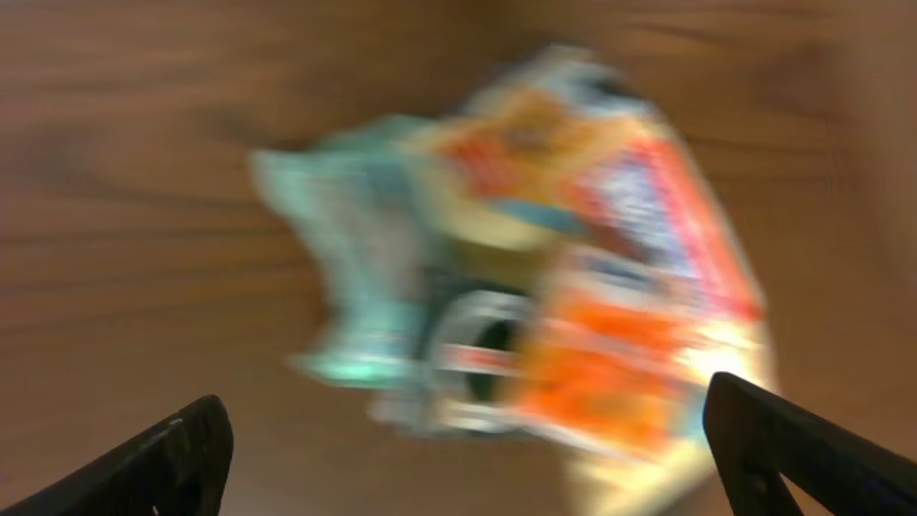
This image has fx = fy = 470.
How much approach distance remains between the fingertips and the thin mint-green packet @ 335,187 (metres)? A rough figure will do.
0.12
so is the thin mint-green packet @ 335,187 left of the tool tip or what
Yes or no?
yes
